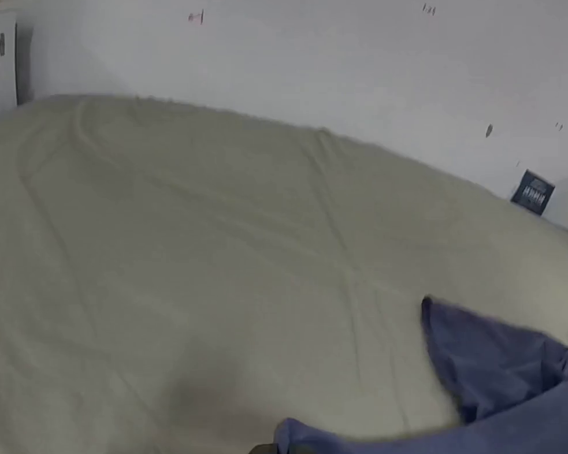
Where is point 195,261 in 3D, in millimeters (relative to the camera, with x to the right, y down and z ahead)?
(-89, 33, 320)

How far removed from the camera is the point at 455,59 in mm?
871

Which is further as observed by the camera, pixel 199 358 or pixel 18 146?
pixel 18 146

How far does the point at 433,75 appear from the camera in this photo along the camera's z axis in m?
0.906

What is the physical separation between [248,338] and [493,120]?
1.112 meters

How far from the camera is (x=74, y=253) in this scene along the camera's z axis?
0.953 feet

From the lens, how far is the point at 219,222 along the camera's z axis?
388 millimetres

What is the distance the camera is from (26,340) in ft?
0.653

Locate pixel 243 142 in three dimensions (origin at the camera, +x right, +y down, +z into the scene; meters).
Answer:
(-0.081, -0.176, 0.666)

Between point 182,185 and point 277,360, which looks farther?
point 182,185

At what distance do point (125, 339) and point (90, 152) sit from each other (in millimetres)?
400

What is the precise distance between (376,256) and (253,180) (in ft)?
0.727

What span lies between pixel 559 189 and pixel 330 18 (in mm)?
1045

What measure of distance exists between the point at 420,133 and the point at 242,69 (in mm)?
583

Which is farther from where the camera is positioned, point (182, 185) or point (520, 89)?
point (520, 89)

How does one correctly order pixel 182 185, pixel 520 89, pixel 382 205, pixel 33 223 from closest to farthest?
1. pixel 33 223
2. pixel 182 185
3. pixel 382 205
4. pixel 520 89

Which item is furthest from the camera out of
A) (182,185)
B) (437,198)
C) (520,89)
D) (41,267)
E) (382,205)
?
(520,89)

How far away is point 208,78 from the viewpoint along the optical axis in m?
0.959

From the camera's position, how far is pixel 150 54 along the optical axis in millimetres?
924

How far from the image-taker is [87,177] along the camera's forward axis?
0.421m

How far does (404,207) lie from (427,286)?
23.1 cm

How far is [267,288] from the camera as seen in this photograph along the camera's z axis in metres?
0.311

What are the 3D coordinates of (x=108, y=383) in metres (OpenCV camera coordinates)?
(-0.127, 0.105, 0.192)
